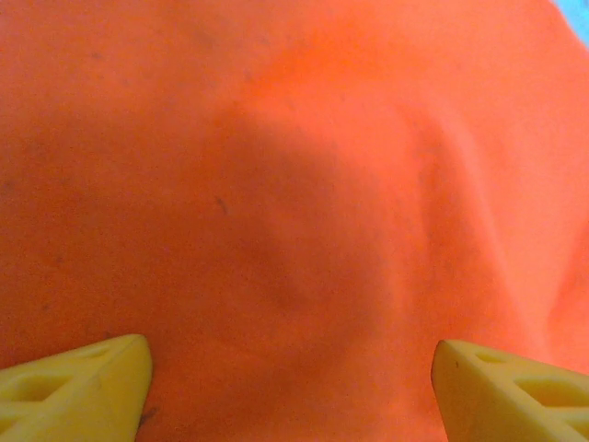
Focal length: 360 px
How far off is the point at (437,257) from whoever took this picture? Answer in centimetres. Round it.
13 centimetres
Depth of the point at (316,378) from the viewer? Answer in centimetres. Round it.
10 centimetres
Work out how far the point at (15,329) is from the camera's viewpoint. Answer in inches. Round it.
3 inches
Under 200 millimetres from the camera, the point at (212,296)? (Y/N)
Y
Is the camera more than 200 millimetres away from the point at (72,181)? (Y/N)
N
